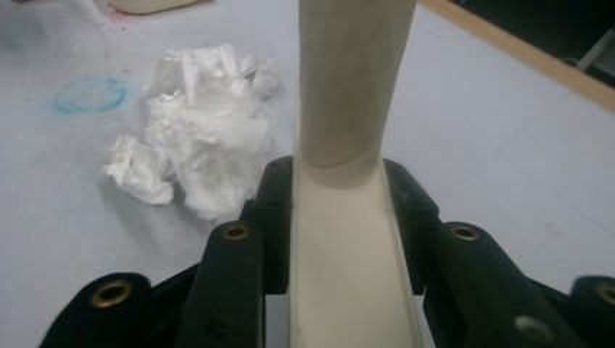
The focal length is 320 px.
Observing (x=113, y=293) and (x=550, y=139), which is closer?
(x=113, y=293)

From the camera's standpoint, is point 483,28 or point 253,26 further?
point 483,28

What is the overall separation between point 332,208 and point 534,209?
20.6 cm

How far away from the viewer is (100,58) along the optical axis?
0.269 metres

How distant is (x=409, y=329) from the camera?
0.065 m

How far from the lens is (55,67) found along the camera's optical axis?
25.6 cm

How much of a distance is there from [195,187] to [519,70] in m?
0.351

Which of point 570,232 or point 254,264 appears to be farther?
point 570,232

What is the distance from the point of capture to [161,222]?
183mm

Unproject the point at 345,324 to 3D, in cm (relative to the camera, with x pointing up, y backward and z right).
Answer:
(-3.2, -6.6, 0.8)

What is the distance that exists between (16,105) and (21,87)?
0.067 feet

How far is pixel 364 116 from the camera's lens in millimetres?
84

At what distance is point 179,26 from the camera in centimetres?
31.2

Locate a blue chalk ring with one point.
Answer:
(90, 94)

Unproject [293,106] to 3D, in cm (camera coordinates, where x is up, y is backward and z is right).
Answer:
(5.5, -25.7, -1.1)

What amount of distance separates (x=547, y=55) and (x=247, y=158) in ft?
1.387

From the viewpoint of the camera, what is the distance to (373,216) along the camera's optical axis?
0.085 m

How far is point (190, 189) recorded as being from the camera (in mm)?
188
